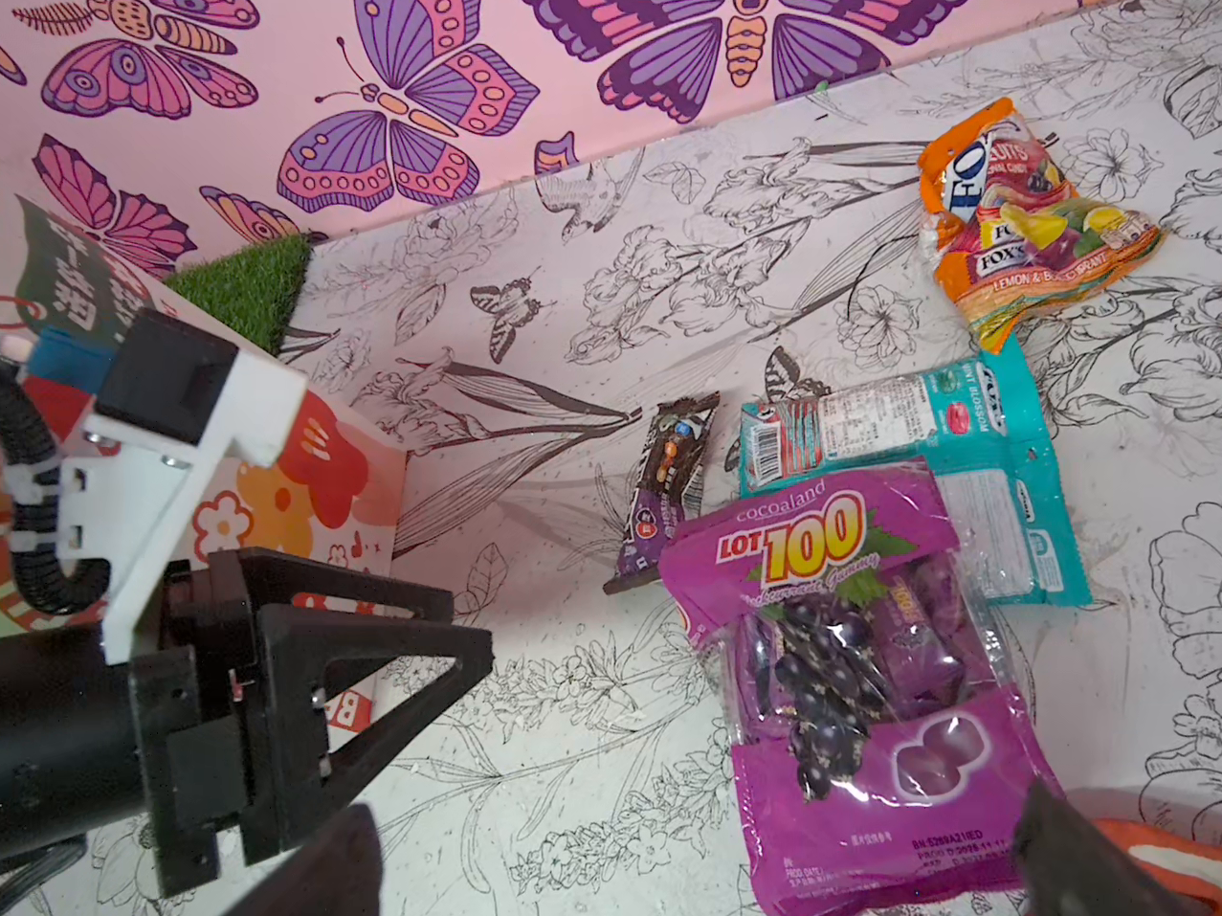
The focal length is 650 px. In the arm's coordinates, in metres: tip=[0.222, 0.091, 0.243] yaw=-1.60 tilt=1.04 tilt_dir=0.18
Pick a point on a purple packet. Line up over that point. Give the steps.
Purple packet: pixel (679, 427)
Where the gripper would land: (864, 876)
Gap right in the image ≈ -0.081 m
Gap up in the image ≈ 0.215 m
Image right, in the arm's axes = (cos(yaw), sin(yaw)) = (cos(-1.60), sin(-1.60)) = (-0.029, -1.000)
Image up, in the arm's axes = (-sin(yaw), cos(yaw)) = (1.000, -0.029)
Move = gap right · image right + gap up · image up = -0.081 · (-0.029, -1.000) + 0.215 · (1.000, -0.029) = (0.217, 0.075) m
Goal = tip + move = (0.222, 0.091) + (0.217, 0.075) = (0.439, 0.166) m
Length of the move = √(0.217² + 0.075²) = 0.230 m
Lined up already (within 0.02 m)? 0.230 ≥ 0.02, so no
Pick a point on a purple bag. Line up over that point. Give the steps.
Purple bag: pixel (890, 762)
Where the gripper would land: (864, 876)
Gap right in the image ≈ 0.017 m
Gap up in the image ≈ 0.035 m
Image right, in the arm's axes = (cos(yaw), sin(yaw)) = (cos(-1.60), sin(-1.60)) = (-0.029, -1.000)
Image up, in the arm's axes = (-sin(yaw), cos(yaw)) = (1.000, -0.029)
Move = gap right · image right + gap up · image up = 0.017 · (-0.029, -1.000) + 0.035 · (1.000, -0.029) = (0.035, -0.018) m
Goal = tip + move = (0.222, 0.091) + (0.035, -0.018) = (0.257, 0.073) m
Length of the move = √(0.035² + (-0.018)²) = 0.039 m
Lined up already (within 0.02 m)? 0.039 ≥ 0.02, so no
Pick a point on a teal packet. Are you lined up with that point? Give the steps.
Teal packet: pixel (960, 415)
Where the gripper would land: (864, 876)
Gap right in the image ≈ 0.071 m
Gap up in the image ≈ 0.193 m
Image right, in the arm's axes = (cos(yaw), sin(yaw)) = (cos(-1.60), sin(-1.60)) = (-0.029, -1.000)
Image up, in the arm's axes = (-sin(yaw), cos(yaw)) = (1.000, -0.029)
Move = gap right · image right + gap up · image up = 0.071 · (-0.029, -1.000) + 0.193 · (1.000, -0.029) = (0.191, -0.077) m
Goal = tip + move = (0.222, 0.091) + (0.191, -0.077) = (0.413, 0.014) m
Length of the move = √(0.191² + (-0.077)²) = 0.206 m
Lined up (within 0.02 m)? 0.206 ≥ 0.02, so no
